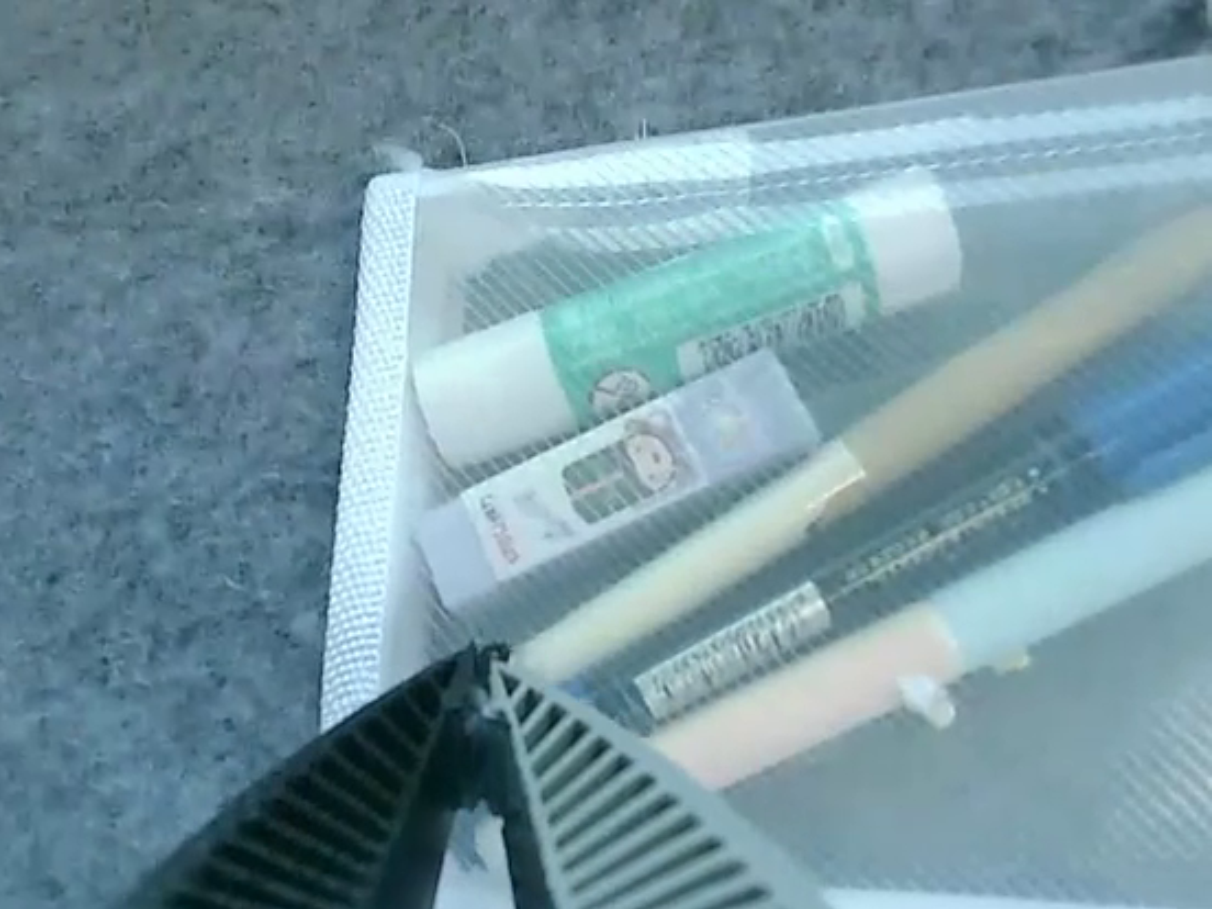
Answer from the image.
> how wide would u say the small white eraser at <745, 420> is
0.6 inches
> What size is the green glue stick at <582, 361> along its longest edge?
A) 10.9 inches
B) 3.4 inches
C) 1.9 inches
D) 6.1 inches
B
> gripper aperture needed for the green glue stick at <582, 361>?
0.7 inches
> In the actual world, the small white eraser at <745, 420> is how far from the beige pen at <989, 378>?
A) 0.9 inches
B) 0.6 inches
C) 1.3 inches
C
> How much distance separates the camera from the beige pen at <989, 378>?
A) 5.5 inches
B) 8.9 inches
A
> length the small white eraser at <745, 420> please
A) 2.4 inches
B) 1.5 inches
A
